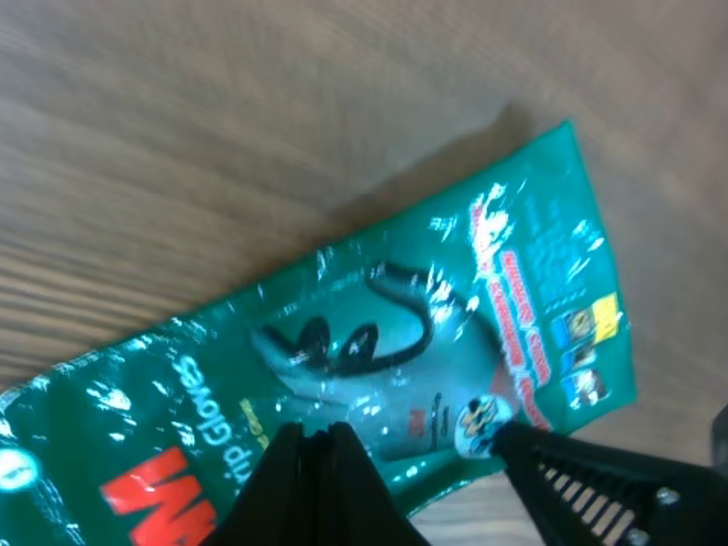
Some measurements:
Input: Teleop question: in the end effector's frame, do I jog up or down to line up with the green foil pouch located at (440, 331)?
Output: down
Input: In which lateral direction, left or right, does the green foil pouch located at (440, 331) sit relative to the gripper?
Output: right
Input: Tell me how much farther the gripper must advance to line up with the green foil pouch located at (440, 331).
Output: 0.103 metres
